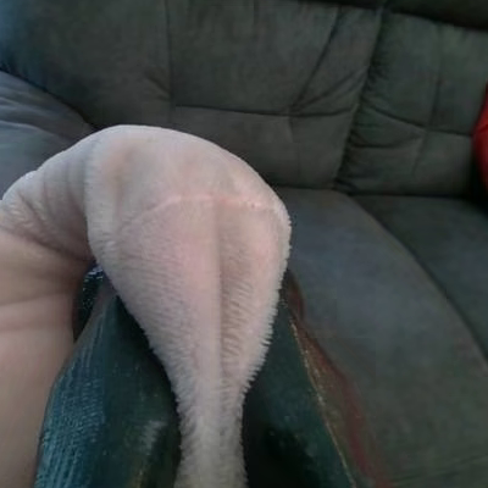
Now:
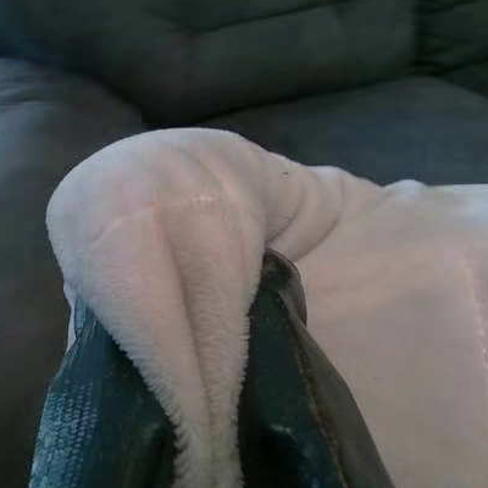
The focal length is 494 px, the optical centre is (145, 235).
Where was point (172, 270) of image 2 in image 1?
moved
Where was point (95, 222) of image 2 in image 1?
moved
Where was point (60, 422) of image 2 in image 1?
on the gripper
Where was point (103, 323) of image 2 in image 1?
on the gripper
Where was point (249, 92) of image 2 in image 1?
hidden
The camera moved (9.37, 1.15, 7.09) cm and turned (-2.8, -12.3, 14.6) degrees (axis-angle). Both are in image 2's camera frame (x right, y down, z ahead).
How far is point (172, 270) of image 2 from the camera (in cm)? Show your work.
Match in image 1: it moved, so can't triangulate
Depth by eye ~ 6.2 cm
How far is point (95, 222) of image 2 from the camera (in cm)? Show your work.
Match in image 1: it moved, so can't triangulate
Depth by eye ~ 6.6 cm
